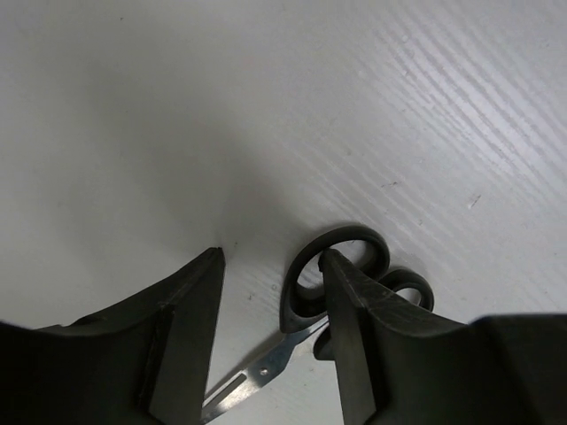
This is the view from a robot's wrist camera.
Am I right that the spot at pixel x=483, y=164 is closer to the camera than the spot at pixel x=170, y=285, or not? (Y/N)
Answer: N
distance camera the spot at pixel x=246, y=57
In cm, please. Use a full sentence.
Answer: In camera coordinates, the spot at pixel x=246, y=57 has a depth of 12.3 centimeters.
Depth order question: does the spot at pixel x=106, y=410 come after the spot at pixel x=469, y=213 going away from the camera? (Y/N)
Answer: N
What is the depth value of the spot at pixel x=354, y=186? In cm, please. Use a full sentence.
Answer: The spot at pixel x=354, y=186 sits 13.9 centimeters from the camera.
